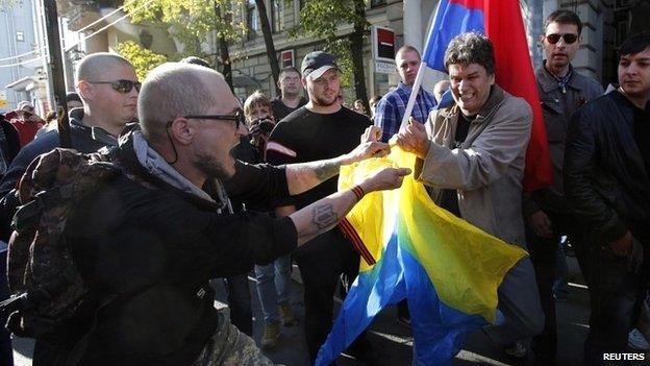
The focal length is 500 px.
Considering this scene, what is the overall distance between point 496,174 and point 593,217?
23.1 inches

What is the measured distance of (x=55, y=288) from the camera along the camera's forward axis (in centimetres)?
153

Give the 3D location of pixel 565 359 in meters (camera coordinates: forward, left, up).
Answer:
(3.53, -1.70, -1.25)

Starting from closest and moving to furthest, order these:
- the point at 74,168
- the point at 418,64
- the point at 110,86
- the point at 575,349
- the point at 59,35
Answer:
the point at 74,168
the point at 59,35
the point at 110,86
the point at 575,349
the point at 418,64

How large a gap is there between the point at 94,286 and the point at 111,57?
189cm

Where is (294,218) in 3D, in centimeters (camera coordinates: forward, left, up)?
(192, 12, -14)

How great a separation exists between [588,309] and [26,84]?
50.7m

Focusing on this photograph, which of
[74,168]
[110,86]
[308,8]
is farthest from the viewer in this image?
[308,8]

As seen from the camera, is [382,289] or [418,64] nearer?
[382,289]

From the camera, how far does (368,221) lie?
116 inches

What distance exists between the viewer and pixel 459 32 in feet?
10.1

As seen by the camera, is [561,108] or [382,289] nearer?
[382,289]

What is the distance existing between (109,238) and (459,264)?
1.84 meters

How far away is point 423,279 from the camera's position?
8.77 ft

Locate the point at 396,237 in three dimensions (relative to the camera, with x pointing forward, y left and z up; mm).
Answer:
(2836, -407, -309)

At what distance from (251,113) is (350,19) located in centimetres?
734

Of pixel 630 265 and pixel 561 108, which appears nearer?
pixel 630 265

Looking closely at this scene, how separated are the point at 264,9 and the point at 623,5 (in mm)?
9054

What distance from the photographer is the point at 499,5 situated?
298 cm

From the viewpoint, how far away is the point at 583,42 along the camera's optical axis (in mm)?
10281

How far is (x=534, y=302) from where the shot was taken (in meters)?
2.75

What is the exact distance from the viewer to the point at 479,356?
12.0ft

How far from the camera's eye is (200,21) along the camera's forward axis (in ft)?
42.2
